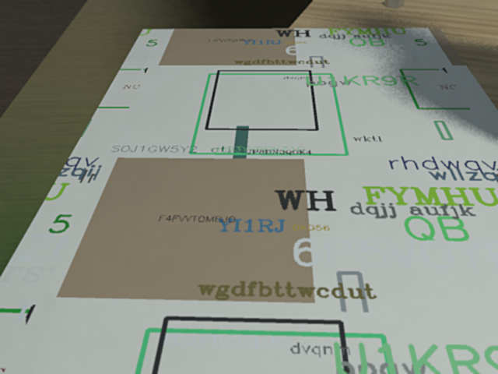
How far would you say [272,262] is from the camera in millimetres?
172

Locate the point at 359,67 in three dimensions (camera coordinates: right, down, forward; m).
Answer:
(0.067, -0.072, 0.294)

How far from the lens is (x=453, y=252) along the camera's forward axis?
17.4 cm

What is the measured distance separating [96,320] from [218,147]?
0.102 m

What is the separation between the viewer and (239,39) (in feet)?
1.089

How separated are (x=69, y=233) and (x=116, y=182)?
0.033 m

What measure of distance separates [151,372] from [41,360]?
3.3 cm

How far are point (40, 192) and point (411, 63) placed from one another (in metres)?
0.222

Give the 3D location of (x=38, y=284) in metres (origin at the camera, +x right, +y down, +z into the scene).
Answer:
(-0.072, 0.033, 0.167)

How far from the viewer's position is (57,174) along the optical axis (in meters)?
0.216

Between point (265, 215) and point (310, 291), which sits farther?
point (265, 215)

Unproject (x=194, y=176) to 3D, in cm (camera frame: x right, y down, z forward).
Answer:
(-2.4, -0.5, 21.2)

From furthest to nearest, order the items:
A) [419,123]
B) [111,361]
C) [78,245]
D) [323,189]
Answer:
[419,123] > [323,189] > [78,245] > [111,361]

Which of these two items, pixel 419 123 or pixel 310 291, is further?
pixel 419 123

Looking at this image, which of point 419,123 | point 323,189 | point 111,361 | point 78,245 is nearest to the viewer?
point 111,361

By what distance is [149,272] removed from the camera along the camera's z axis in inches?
6.68

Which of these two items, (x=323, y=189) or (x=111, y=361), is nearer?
(x=111, y=361)

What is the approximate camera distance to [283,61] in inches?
11.90

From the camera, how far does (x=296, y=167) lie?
21.6 cm

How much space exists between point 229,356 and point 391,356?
0.048 m

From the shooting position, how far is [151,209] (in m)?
0.196

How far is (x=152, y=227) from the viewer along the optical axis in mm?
188

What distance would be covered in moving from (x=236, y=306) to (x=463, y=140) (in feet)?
0.464
